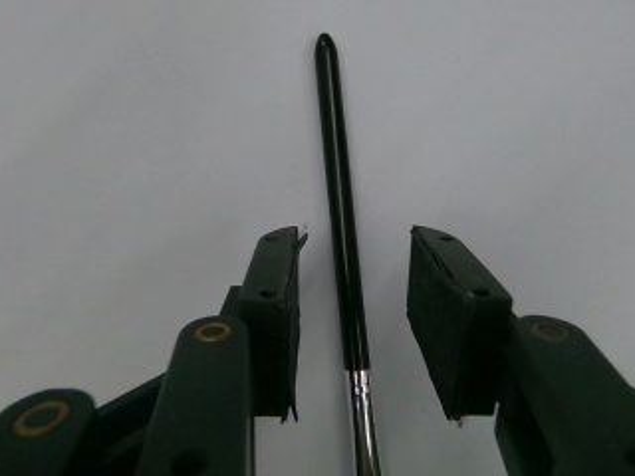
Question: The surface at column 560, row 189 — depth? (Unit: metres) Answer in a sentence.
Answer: The surface at column 560, row 189 sits 0.137 metres from the camera.

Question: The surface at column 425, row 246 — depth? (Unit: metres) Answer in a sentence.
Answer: The surface at column 425, row 246 sits 0.093 metres from the camera.

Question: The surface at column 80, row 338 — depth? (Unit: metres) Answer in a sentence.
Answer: The surface at column 80, row 338 sits 0.129 metres from the camera.

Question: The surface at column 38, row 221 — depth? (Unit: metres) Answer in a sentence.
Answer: The surface at column 38, row 221 sits 0.133 metres from the camera.

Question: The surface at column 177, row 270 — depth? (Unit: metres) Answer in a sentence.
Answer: The surface at column 177, row 270 sits 0.132 metres from the camera.

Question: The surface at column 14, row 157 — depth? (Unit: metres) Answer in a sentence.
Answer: The surface at column 14, row 157 sits 0.135 metres from the camera.

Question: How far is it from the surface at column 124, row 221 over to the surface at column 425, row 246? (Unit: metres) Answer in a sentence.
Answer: distance from the surface at column 124, row 221 to the surface at column 425, row 246 is roughly 0.093 metres

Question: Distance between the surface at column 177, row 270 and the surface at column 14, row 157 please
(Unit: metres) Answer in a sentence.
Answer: The distance of the surface at column 177, row 270 from the surface at column 14, row 157 is about 0.065 metres.

